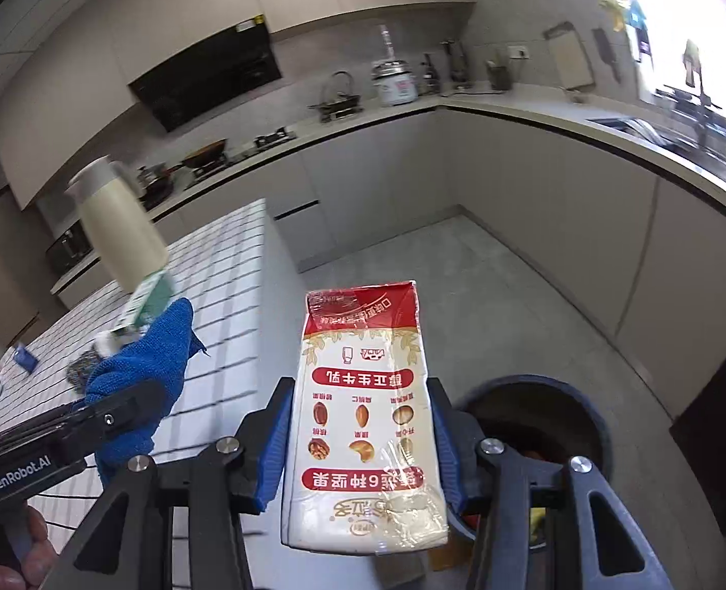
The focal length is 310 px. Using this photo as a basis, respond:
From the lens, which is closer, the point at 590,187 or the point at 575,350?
the point at 590,187

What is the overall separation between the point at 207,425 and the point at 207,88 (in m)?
2.137

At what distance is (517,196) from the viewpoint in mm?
1314

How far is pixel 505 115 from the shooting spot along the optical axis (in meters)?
1.093

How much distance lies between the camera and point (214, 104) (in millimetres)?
1636

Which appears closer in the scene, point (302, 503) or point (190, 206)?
point (302, 503)

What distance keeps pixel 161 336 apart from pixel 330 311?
0.100m

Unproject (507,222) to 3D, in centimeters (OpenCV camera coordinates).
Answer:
(77.3, -38.9, 150.8)

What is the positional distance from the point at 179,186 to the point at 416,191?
5.124ft

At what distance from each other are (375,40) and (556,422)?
2.369m

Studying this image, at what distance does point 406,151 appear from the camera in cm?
169.1

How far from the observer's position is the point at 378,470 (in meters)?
0.086

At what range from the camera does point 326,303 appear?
138mm

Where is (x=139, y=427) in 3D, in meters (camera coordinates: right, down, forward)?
(-0.105, 0.062, 0.109)

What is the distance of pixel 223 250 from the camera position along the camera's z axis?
0.471 m

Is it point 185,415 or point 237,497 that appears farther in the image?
point 185,415

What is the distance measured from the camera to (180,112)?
154.8 centimetres

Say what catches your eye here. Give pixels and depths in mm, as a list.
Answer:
- round blue trash bin (538, 423): 405 mm
- cloth (146, 367): 128 mm
